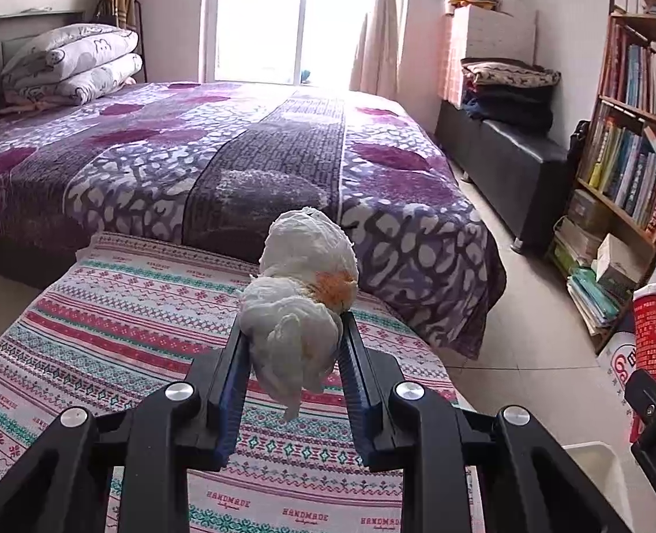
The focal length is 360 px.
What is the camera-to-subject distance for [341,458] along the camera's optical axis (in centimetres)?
31.5

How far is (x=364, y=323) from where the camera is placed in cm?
48.1

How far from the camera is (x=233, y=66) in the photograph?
227.8 centimetres

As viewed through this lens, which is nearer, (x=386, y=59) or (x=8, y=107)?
(x=8, y=107)

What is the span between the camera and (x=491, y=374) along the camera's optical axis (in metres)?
0.76

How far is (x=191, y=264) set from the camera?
1.707 feet

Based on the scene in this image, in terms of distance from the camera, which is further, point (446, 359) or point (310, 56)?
point (310, 56)

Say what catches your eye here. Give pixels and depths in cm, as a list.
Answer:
- crumpled tissue wad (302, 293): 10.4 cm

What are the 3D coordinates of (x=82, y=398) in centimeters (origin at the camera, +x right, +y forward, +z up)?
(-26.4, 30.3, -15.3)

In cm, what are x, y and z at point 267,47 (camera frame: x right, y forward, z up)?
(-41.1, 218.9, 157.4)

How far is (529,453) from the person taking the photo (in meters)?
0.06

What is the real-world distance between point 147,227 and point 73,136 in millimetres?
553

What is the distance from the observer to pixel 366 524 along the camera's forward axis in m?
0.26

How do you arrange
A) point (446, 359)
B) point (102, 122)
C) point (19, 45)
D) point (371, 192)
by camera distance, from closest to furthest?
1. point (371, 192)
2. point (446, 359)
3. point (102, 122)
4. point (19, 45)

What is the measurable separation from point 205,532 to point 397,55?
2492 mm

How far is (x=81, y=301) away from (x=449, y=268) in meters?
0.56

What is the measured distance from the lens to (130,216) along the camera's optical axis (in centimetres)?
56.4

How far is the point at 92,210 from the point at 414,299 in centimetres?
60.9
